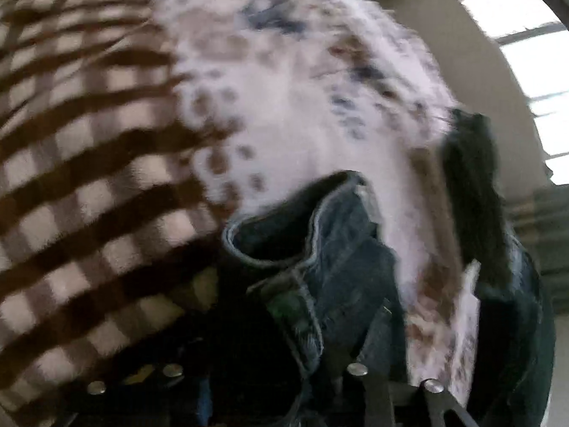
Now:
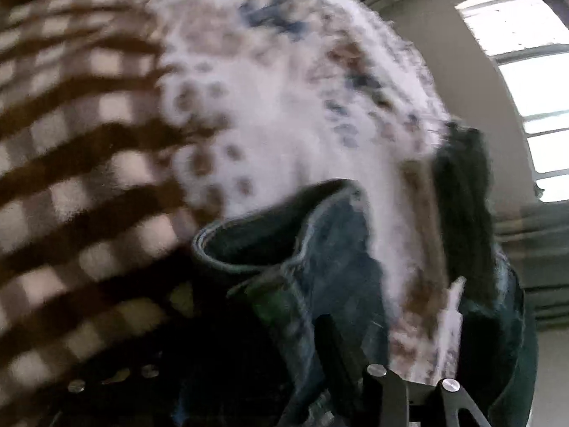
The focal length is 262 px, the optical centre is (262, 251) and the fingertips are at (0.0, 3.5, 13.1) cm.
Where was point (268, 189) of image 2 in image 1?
[280, 184]
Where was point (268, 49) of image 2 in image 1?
[273, 50]
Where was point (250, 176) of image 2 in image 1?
[262, 172]
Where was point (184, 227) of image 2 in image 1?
[203, 221]
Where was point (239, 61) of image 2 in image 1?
[246, 64]
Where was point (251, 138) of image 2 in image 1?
[262, 137]
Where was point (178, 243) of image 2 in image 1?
[197, 235]
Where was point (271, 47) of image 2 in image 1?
[276, 48]
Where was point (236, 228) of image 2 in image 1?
[255, 222]
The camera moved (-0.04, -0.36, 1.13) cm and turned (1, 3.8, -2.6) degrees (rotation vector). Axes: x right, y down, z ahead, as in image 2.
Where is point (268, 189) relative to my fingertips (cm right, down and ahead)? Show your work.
Same point in image 1: (280, 184)
Lens distortion: small
With the camera's turn undone = (280, 184) rotated by (-1, -3.8, 2.6) degrees = (265, 190)
Parallax in x = 265 - 268 = -3 px, too small to triangulate
Depth ~ 15.6 cm
Right of the camera = (x - centre x) * depth / focal length = (268 - 262) * 15.6 / 262 = 0.4 cm
Down from the camera = (y - centre y) * depth / focal length = (189 - 251) * 15.6 / 262 = -3.7 cm
From the fingertips = (right, down, depth) - fingertips = (0.4, -3.7, 15.6) - (0.0, 3.5, 13.1) = (0.4, -7.2, 2.5) cm
Would the fingertips close on that exact spot? no
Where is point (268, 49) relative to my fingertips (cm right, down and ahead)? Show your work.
Same point in image 1: (273, 50)
Lens distortion: too large to triangulate
Depth ~ 17.5 cm
Right of the camera ~ 0.5 cm
Down from the camera ~ -17.3 cm
From the fingertips = (right, down, depth) - fingertips = (0.5, -17.3, 17.5) - (0.0, 3.5, 13.1) = (0.5, -20.8, 4.4) cm
Would the fingertips close on that exact spot? no
